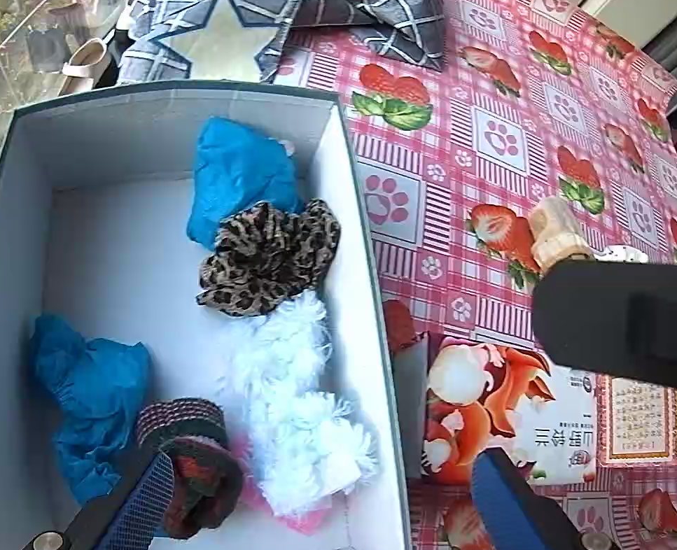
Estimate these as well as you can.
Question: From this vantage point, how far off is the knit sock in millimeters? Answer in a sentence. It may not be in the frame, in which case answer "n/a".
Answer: The range from the camera to the knit sock is 178 millimeters.

